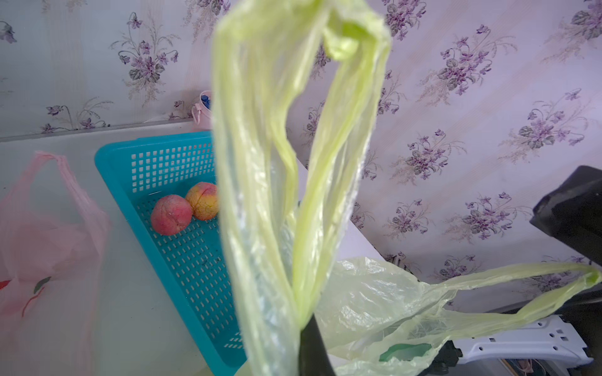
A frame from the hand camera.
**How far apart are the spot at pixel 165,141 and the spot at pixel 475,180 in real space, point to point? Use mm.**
772 millimetres.

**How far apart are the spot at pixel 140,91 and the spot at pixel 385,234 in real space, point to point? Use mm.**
824 millimetres.

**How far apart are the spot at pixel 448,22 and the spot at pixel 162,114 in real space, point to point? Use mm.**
755 millimetres.

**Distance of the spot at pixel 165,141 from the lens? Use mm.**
365 millimetres.

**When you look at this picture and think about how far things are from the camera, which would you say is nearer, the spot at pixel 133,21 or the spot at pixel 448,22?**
The spot at pixel 133,21.

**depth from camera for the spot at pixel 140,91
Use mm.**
462 millimetres.

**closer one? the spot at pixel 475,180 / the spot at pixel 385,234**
The spot at pixel 475,180.

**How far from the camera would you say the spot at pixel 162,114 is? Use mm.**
543 millimetres.

